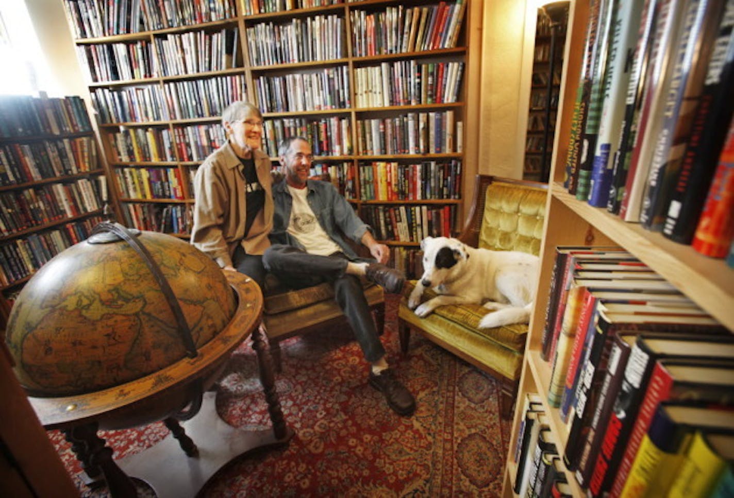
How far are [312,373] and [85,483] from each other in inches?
43.4

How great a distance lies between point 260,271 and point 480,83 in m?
2.15

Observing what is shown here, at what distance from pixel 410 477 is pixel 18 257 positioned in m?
3.40

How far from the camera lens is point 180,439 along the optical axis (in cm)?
145

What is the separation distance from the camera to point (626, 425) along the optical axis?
1.50 ft

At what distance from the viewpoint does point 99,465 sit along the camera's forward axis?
88 centimetres

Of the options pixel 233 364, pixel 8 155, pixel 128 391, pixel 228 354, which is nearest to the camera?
pixel 128 391

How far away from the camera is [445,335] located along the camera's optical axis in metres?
1.75

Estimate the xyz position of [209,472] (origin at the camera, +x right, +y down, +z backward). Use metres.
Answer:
(-0.69, 0.97, -1.39)

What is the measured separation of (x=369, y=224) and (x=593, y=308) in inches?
95.4

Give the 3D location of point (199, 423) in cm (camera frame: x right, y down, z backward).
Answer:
(-84, 88, -161)

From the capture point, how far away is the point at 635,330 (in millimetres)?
482

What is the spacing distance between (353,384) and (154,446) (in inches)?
39.5

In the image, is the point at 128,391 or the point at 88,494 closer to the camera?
the point at 128,391

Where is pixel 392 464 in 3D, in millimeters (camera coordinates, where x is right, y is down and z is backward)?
(114, 964, -1425)

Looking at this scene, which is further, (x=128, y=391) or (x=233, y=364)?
(x=233, y=364)

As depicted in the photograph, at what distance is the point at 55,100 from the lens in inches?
113

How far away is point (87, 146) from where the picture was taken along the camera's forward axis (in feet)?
10.2

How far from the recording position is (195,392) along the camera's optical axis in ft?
3.18

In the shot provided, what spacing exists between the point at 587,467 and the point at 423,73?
255cm

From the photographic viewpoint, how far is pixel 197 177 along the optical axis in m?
2.05

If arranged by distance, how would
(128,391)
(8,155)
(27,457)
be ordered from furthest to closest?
1. (8,155)
2. (128,391)
3. (27,457)

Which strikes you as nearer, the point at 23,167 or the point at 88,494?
the point at 88,494
